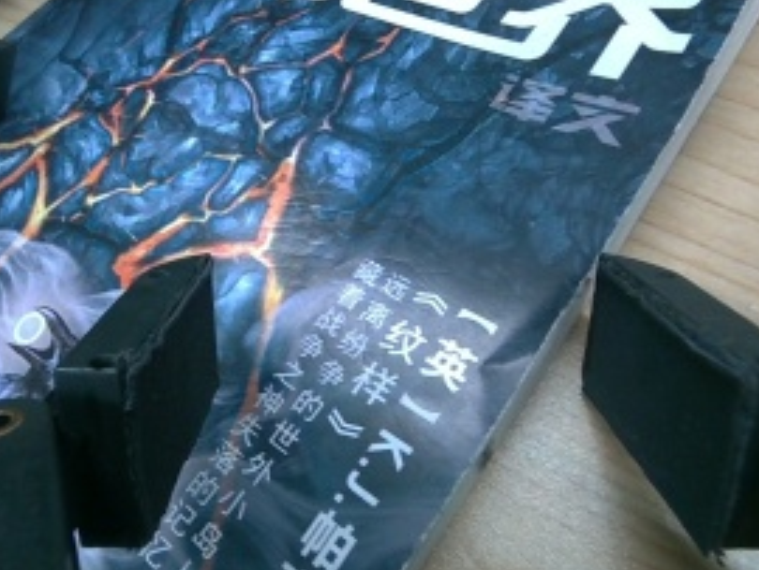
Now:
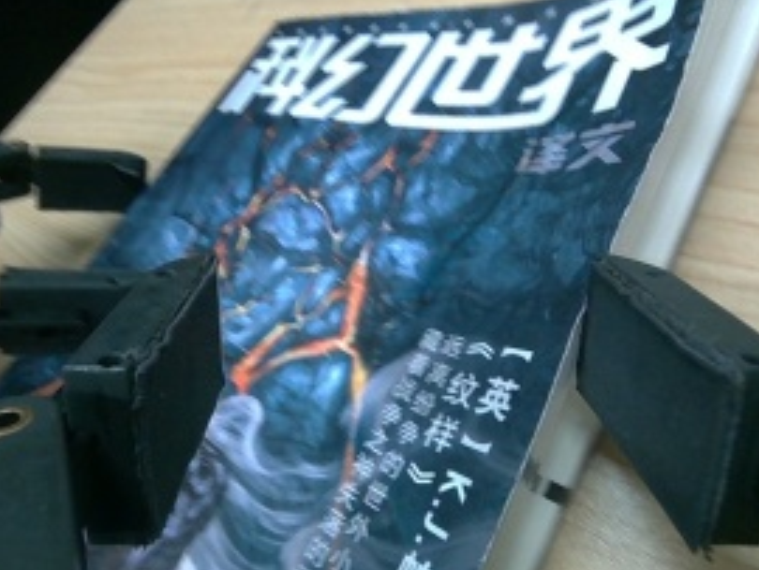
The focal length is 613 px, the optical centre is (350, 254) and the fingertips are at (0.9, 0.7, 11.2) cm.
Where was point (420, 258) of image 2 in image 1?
[363, 171]
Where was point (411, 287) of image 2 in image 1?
[349, 204]
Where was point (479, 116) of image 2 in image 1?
[451, 24]
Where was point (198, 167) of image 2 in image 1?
[99, 7]
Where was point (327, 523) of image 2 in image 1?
[219, 457]
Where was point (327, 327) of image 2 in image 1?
[240, 228]
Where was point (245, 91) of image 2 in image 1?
out of view
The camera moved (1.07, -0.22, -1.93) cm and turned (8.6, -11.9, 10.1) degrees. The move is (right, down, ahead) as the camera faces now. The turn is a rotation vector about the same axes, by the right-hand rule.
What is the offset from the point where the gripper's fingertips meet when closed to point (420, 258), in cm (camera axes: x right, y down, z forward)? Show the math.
In image 1: (363, 171)
Lens distortion: small
Without the rotation = (363, 171) rotated by (-8.6, 11.9, -10.1) degrees = (485, 250)
Disparity in x = 485 - 420 = 65 px
Pixels from centre = 485 - 350 = 135 px
Depth = (focal length * move right - pixels from centre * move ahead) / disparity = (613 * 1.07 - 135 * (-1.93)) / 65 = (655.91 - (-260.55)) / 65 = 916.46 / 65 = 14.1 cm
Right of the camera = (x - centre x) * depth / focal length = (420 - 350) * 14.1 / 613 = 1.6 cm
Down from the camera = (y - centre y) * depth / focal length = (258 - 254) * 14.1 / 613 = 0.1 cm
Offset = (right, down, depth) - fingertips = (1.6, 0.1, 14.1) - (0.9, 0.7, 11.2) = (0.7, -0.6, 2.9) cm
Would the fingertips close on that exact spot? no
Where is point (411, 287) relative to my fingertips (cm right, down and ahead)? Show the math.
In image 1: (349, 204)
Lens distortion: small
Without the rotation = (349, 204) rotated by (-8.6, 11.9, -10.1) degrees = (477, 286)
Disparity in x = 477 - 411 = 66 px
Pixels from centre = 477 - 350 = 127 px
Depth = (focal length * move right - pixels from centre * move ahead) / disparity = (613 * 1.07 - 127 * (-1.93)) / 66 = (655.91 - (-245.11)) / 66 = 901.02 / 66 = 13.7 cm
Right of the camera = (x - centre x) * depth / focal length = (411 - 350) * 13.7 / 613 = 1.4 cm
Down from the camera = (y - centre y) * depth / focal length = (287 - 254) * 13.7 / 613 = 0.7 cm
Offset = (right, down, depth) - fingertips = (1.4, 0.7, 13.7) - (0.9, 0.7, 11.2) = (0.5, 0.0, 2.5) cm
Would the fingertips close on that exact spot? no
